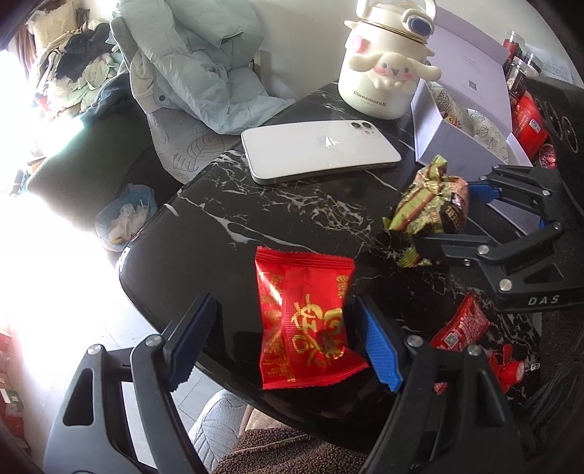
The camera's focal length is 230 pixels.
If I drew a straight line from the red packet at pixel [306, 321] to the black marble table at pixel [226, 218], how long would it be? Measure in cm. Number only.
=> 9.1
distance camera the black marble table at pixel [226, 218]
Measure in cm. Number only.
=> 15.3
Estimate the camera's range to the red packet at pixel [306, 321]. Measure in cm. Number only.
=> 9.6
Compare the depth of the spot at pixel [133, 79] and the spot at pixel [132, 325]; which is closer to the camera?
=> spot at pixel [133, 79]
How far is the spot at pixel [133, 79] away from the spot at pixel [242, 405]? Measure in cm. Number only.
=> 80.1
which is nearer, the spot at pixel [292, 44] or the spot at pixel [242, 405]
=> spot at pixel [242, 405]
